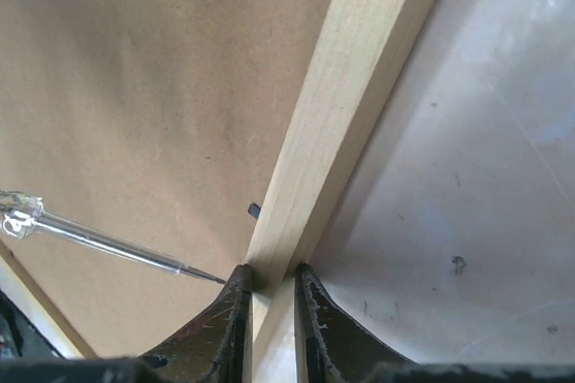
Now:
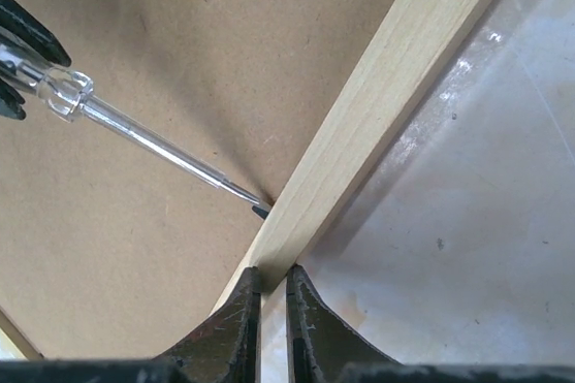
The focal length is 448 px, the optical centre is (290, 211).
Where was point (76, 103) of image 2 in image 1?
moved
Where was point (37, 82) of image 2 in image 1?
moved
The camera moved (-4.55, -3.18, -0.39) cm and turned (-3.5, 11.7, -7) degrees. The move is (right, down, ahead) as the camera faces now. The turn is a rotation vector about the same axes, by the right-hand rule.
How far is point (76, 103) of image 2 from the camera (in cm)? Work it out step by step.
Match in image 1: it moved, so can't triangulate
Depth ~ 12.5 cm
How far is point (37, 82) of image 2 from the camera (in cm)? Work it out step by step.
Match in image 1: it moved, so can't triangulate
Depth ~ 12.1 cm
